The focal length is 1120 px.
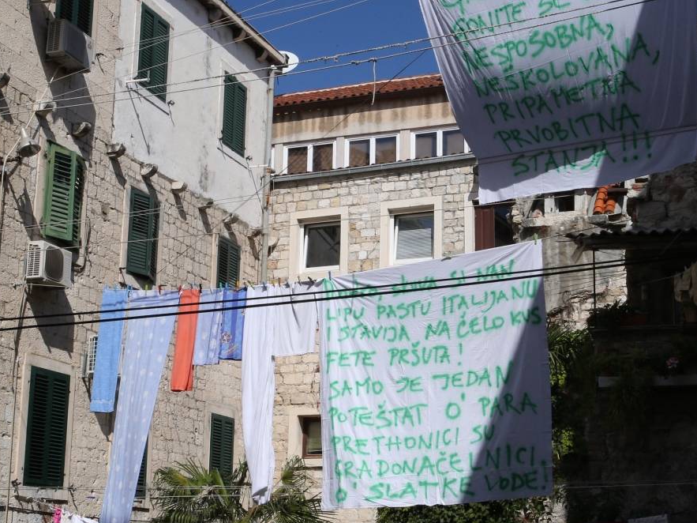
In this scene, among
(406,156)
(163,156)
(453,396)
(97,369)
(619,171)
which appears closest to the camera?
(619,171)

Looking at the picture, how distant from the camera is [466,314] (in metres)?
10.1

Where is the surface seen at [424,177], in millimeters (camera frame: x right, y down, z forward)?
(1427, -1579, 21036)

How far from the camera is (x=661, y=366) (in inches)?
587

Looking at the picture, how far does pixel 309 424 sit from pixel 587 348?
6.19m

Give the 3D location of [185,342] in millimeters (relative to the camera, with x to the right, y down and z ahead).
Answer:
(-1797, 896, 12325)

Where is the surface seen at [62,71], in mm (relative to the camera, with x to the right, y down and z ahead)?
(-4069, -2701, 16008)

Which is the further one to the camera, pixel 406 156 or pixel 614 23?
pixel 406 156

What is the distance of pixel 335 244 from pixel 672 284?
7170 mm

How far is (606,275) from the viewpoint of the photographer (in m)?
18.4

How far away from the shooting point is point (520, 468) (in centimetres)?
951

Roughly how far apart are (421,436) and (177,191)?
9394 mm

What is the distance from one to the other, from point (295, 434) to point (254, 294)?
28.5 feet

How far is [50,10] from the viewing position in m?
15.8

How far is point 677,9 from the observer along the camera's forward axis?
830cm

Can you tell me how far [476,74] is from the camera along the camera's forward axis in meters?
9.05

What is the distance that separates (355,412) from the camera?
33.8 feet

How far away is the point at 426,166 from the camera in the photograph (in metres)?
21.0

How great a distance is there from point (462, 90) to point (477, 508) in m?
10.0

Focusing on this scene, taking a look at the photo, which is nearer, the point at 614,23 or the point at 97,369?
the point at 614,23

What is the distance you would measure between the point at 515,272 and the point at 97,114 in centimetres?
872

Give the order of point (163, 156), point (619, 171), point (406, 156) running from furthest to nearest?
point (406, 156) > point (163, 156) > point (619, 171)
